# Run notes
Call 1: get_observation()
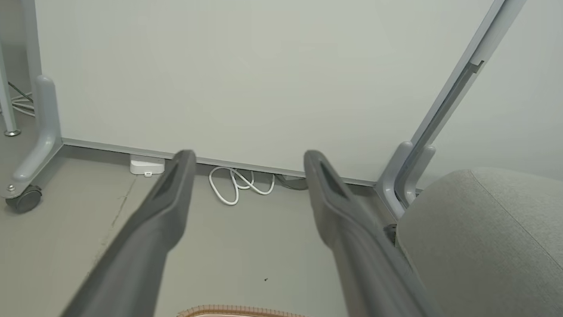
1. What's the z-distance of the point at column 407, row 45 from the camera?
0.684 m
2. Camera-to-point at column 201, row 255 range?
0.648 m
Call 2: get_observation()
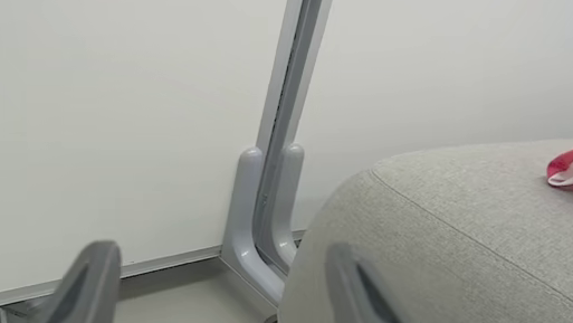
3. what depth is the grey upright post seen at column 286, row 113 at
0.801 m
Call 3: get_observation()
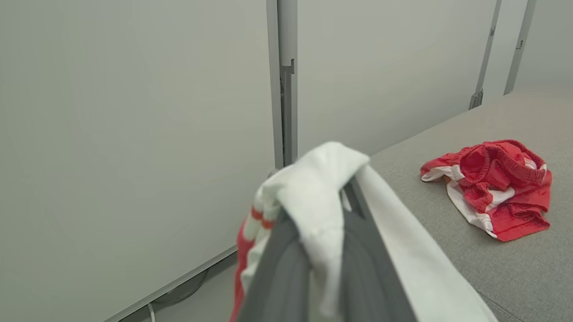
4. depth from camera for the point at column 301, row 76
0.775 m
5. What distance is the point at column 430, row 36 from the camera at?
1.022 m
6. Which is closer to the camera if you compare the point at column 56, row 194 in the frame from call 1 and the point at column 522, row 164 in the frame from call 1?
The point at column 56, row 194 in the frame from call 1
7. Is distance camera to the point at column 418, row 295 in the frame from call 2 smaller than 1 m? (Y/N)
Y
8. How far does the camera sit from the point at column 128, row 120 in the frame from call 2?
0.636 m
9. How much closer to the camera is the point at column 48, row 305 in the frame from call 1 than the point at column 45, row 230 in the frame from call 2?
0.146 m
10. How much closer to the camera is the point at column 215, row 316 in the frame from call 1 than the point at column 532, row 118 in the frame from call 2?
0.810 m
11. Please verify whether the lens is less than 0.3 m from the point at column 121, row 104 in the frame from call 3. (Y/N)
N
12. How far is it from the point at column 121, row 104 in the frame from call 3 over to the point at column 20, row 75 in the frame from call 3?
0.131 m
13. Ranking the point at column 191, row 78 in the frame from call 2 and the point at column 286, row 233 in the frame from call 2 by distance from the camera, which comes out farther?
The point at column 286, row 233 in the frame from call 2
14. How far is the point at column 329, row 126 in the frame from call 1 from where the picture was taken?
0.793 m
